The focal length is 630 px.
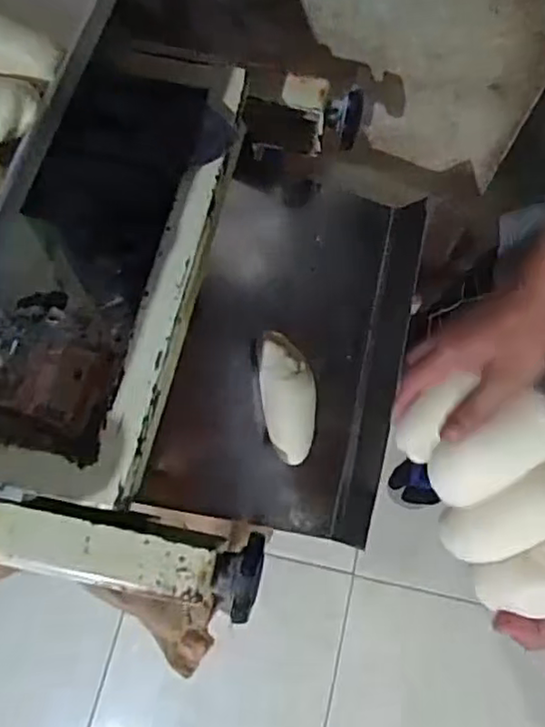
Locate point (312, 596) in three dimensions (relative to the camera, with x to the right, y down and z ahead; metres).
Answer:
(0.087, 0.418, 1.285)

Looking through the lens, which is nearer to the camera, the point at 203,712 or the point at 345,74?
the point at 345,74

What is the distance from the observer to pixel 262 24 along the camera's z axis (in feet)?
2.31

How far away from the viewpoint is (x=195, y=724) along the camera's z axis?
1271 millimetres

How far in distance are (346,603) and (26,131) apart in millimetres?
1110

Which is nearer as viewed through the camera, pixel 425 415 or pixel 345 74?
pixel 425 415

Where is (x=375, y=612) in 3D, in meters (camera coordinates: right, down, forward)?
(0.205, 0.448, 1.277)

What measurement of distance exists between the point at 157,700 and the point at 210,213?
3.380ft

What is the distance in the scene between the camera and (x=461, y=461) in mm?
443

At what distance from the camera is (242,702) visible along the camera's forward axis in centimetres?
127.6

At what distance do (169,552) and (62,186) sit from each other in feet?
1.00

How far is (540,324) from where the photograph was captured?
41.0 cm

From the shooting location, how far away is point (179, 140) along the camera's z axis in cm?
53.1

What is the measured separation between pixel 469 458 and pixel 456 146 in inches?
21.48

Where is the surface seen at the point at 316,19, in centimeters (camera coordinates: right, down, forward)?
(5.0, -40.1, 67.0)

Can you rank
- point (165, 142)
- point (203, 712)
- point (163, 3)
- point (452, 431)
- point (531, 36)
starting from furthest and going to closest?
1. point (203, 712)
2. point (163, 3)
3. point (531, 36)
4. point (165, 142)
5. point (452, 431)

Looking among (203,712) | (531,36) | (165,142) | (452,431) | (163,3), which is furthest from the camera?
(203,712)

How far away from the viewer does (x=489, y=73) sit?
676 millimetres

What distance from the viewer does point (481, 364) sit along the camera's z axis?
42.7 cm

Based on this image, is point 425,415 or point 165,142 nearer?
point 425,415

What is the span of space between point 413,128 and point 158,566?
2.007 feet

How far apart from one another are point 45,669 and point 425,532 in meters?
0.71

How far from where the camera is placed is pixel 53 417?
0.54 meters
